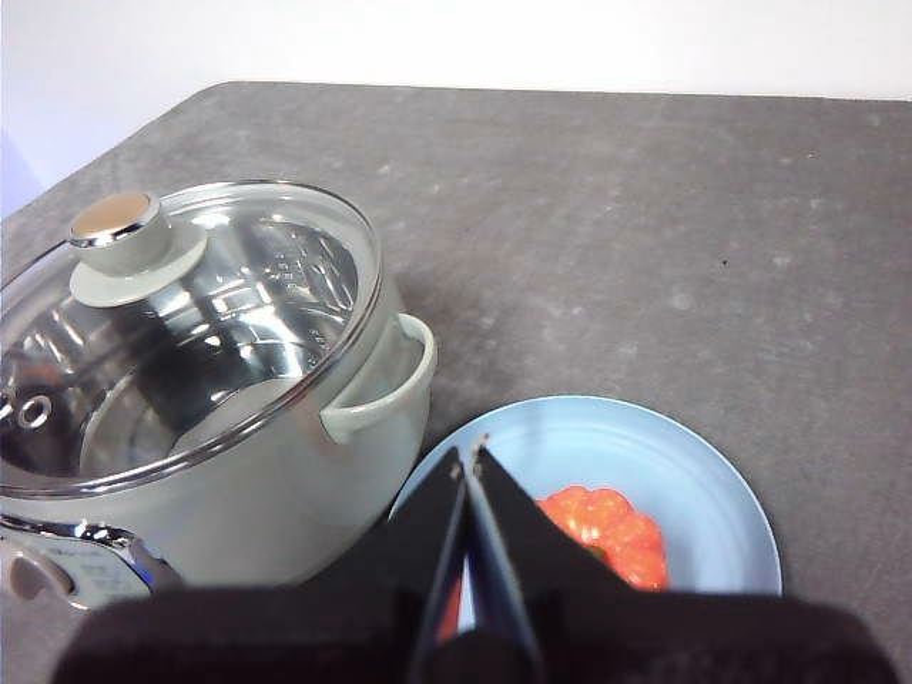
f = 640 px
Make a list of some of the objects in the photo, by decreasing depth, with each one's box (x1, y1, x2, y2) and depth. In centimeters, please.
1. white electric pot: [0, 181, 436, 607], 46.0 cm
2. glass pot lid: [0, 181, 380, 497], 41.7 cm
3. blue plate: [393, 396, 782, 594], 34.1 cm
4. red tomato: [537, 486, 668, 590], 29.4 cm

